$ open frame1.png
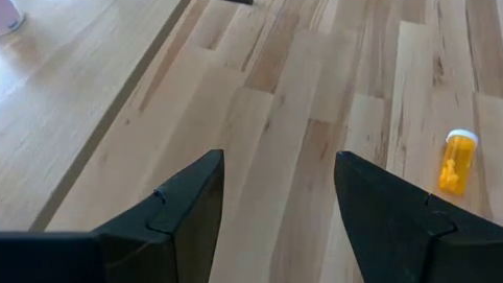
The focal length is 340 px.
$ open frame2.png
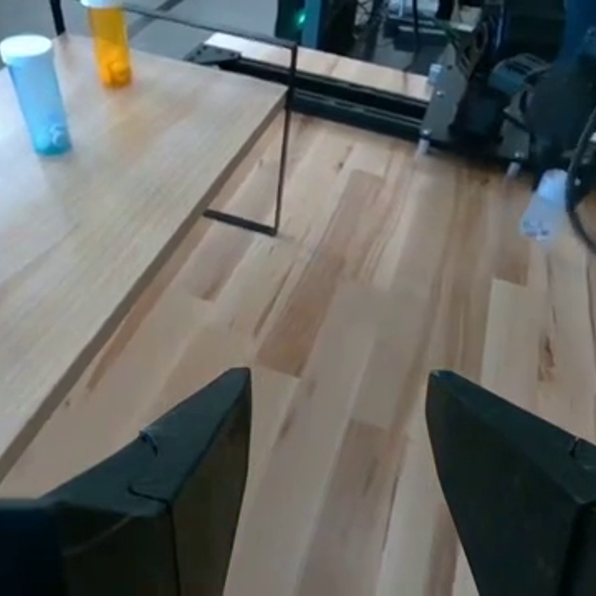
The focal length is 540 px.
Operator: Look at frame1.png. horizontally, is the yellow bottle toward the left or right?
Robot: right
